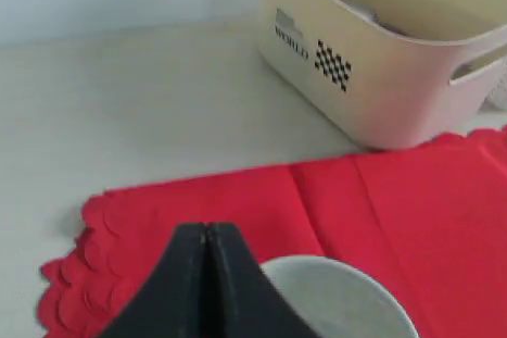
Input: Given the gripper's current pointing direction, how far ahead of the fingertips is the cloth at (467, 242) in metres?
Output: approximately 0.276 metres
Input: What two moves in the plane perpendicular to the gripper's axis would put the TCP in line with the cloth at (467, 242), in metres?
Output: right 0.213 metres, then down 0.177 metres
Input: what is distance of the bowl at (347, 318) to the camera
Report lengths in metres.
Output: approximately 0.387 metres
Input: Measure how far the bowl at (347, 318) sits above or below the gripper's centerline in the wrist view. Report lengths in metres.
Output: down 0.199 metres
